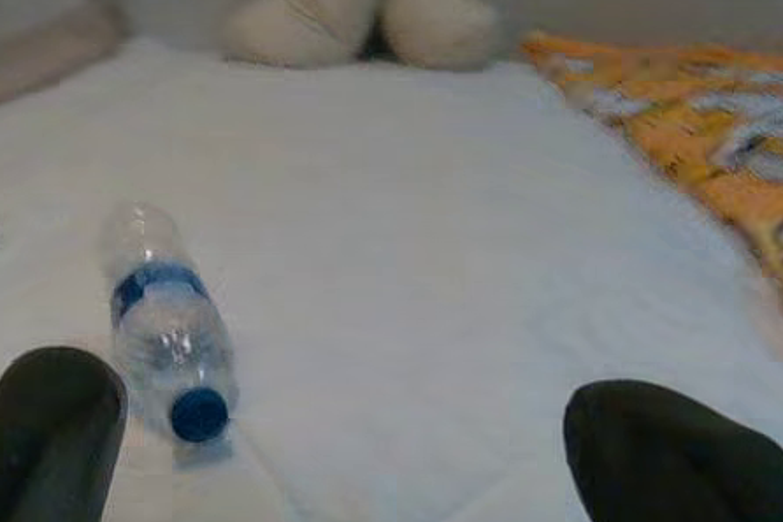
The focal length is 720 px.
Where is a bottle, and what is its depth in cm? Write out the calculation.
Position in the image: (162, 319)
Endpoints: (113, 352), (217, 309)
Size in pixels = sqrt((217 - 113)**2 + (352 - 309)**2) = 113 px
True size ~ 6.3 cm
Distance from the camera = focal length * true size / size in pixels = 720 * 6.3 / 113 = 40.1 cm
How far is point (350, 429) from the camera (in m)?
0.383
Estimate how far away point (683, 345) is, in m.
0.444
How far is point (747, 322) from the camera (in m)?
0.468
